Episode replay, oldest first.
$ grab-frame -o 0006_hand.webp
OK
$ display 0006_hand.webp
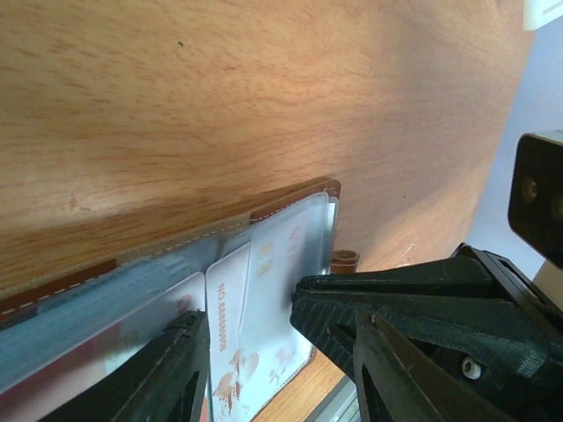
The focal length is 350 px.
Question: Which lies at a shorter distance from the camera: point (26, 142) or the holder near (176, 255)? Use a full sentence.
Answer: Of the holder near (176, 255) and point (26, 142), the one nearer the lens is point (26, 142).

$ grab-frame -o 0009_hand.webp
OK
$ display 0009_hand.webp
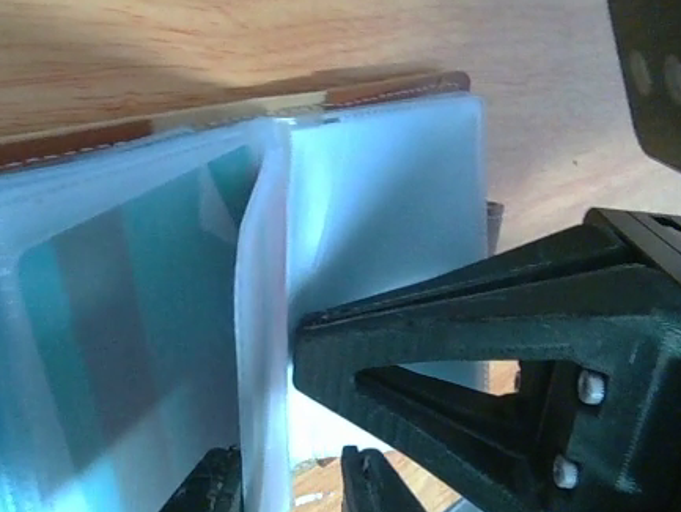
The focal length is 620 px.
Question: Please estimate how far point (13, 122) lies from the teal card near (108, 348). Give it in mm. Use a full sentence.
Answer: A straight line from point (13, 122) to the teal card near (108, 348) would be 40 mm long.

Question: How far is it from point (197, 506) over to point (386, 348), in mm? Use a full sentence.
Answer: In the real scene, point (197, 506) and point (386, 348) are separated by 69 mm, point to point.

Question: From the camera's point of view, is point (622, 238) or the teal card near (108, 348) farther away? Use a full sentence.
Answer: Of the teal card near (108, 348) and point (622, 238), the one farther from the camera is point (622, 238).

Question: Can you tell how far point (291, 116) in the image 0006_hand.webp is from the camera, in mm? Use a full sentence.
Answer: Point (291, 116) in the image 0006_hand.webp is at a depth of 118 mm.

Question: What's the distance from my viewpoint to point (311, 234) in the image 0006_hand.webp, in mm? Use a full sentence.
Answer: The estimated depth of point (311, 234) in the image 0006_hand.webp from the camera is 141 mm.

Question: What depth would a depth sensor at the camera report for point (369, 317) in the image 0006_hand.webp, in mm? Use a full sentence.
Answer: The distance between the lens and point (369, 317) in the image 0006_hand.webp is 89 mm.

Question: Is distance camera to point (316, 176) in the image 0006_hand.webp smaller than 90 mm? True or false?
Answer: False

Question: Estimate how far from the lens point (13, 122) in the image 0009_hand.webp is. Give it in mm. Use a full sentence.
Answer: The estimated depth of point (13, 122) in the image 0009_hand.webp from the camera is 91 mm.

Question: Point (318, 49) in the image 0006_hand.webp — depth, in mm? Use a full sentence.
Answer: Point (318, 49) in the image 0006_hand.webp lies at roughly 118 mm from the camera.

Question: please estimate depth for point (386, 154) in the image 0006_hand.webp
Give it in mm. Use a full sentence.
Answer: Seen from the camera, point (386, 154) in the image 0006_hand.webp lies at a depth of 194 mm.

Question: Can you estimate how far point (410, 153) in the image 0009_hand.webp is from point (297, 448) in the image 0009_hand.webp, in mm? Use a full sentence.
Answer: The actual distance between point (297, 448) in the image 0009_hand.webp and point (410, 153) in the image 0009_hand.webp is close to 80 mm.

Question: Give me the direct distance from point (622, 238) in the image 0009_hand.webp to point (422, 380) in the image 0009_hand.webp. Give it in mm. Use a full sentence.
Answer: Point (622, 238) in the image 0009_hand.webp and point (422, 380) in the image 0009_hand.webp sit about 58 mm from each other.

